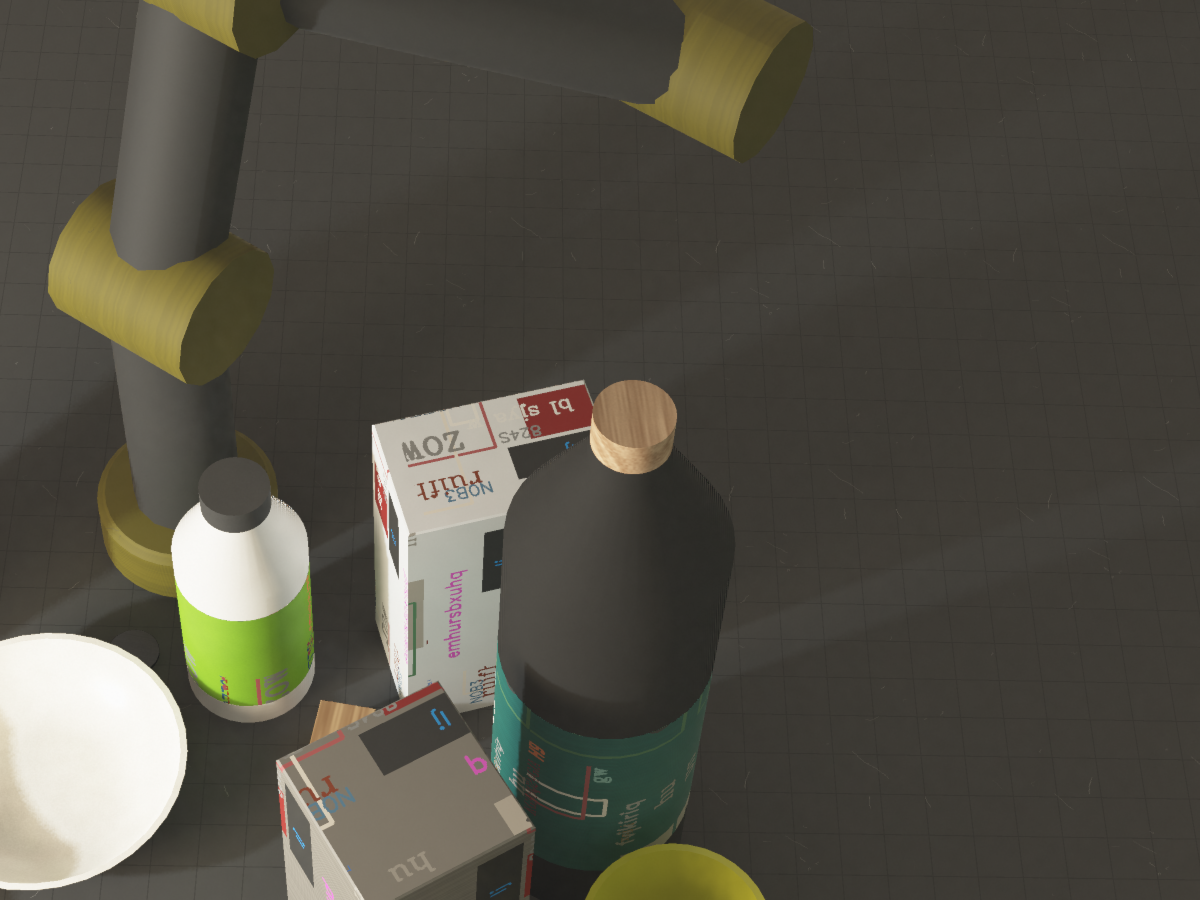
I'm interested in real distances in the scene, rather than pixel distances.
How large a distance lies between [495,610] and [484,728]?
0.085m

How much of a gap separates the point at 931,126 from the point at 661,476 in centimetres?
56.3

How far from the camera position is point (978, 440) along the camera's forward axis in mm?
1296

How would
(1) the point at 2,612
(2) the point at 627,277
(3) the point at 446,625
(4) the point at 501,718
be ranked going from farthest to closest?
(2) the point at 627,277
(1) the point at 2,612
(3) the point at 446,625
(4) the point at 501,718

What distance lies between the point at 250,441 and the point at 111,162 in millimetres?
226

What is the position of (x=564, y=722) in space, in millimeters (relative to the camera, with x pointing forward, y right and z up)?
(1001, -14, -107)

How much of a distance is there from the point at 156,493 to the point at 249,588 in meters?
0.106

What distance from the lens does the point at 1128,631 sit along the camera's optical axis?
123.4cm

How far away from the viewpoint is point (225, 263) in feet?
3.444

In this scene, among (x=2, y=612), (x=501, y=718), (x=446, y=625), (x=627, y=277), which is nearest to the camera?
(x=501, y=718)

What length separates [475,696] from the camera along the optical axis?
46.31 inches

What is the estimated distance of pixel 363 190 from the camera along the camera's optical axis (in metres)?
1.368

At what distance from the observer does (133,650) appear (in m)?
1.192

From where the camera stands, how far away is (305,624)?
114.2 centimetres

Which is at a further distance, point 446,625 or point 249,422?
point 249,422

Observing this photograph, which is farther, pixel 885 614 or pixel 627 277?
pixel 627 277

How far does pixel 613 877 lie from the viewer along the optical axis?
3.449ft

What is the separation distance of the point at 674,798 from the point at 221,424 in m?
0.265

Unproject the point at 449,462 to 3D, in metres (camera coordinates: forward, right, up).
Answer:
(1.074, -0.063, -0.005)

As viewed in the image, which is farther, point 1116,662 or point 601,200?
point 601,200

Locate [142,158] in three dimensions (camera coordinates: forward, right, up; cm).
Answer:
(102.0, -18.3, 11.6)

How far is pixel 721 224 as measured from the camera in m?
1.369

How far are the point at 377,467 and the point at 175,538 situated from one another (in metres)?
0.094
